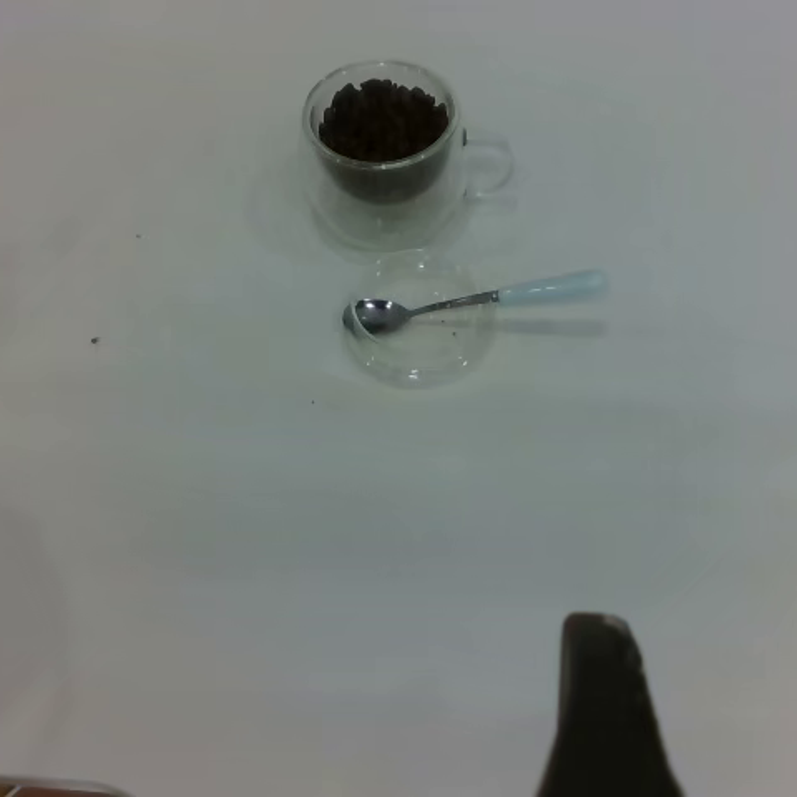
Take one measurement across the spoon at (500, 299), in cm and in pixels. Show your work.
Actual size ~ 15.1 cm
Edges: (342, 320), (603, 287)
Size in the image = sqrt((603 - 342)**2 + (320 - 287)**2) = 263 px
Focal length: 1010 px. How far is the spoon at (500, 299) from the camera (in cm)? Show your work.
Distance from the camera = focal length * actual size / size in the image = 1010 * 15.1 / 263 = 58.0 cm
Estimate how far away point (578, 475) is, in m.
0.521
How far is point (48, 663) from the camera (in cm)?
47.7
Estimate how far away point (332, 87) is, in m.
0.571
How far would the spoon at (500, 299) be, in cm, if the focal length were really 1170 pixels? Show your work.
Distance from the camera = focal length * actual size / size in the image = 1170 * 15.1 / 263 = 67.2 cm
